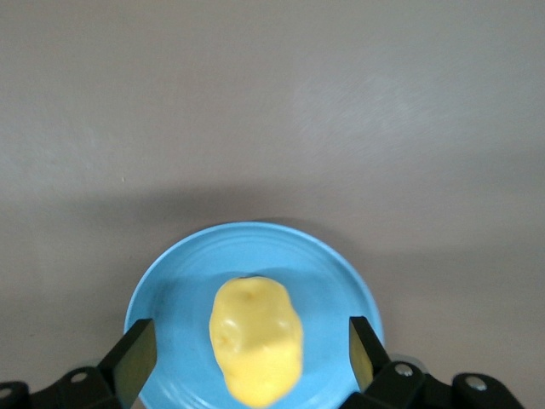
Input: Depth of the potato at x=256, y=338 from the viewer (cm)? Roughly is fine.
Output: around 22 centimetres
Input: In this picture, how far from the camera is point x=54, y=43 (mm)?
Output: around 245 millimetres
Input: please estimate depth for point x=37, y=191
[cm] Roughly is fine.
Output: around 26 centimetres
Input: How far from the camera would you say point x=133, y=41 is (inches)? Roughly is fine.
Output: around 10 inches
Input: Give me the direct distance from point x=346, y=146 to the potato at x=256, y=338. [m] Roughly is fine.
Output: around 0.15 metres
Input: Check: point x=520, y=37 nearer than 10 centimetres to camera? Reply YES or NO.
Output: NO
